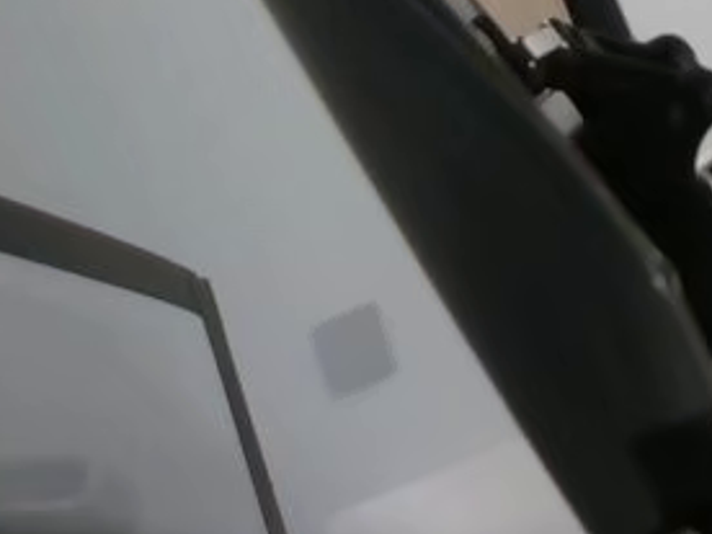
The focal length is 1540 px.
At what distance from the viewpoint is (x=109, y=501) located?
0.361m

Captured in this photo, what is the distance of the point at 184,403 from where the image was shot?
427 mm

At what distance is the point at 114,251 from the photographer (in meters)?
0.416

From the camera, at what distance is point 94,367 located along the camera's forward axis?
37.9 centimetres

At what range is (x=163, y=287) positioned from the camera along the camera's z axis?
0.442m

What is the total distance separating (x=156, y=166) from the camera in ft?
1.575

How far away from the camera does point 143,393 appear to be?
0.401m

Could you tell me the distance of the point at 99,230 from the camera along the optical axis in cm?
41.1

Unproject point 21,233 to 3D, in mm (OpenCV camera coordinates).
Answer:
(-78, -8, 365)

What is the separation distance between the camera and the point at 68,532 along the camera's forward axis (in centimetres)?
33.7
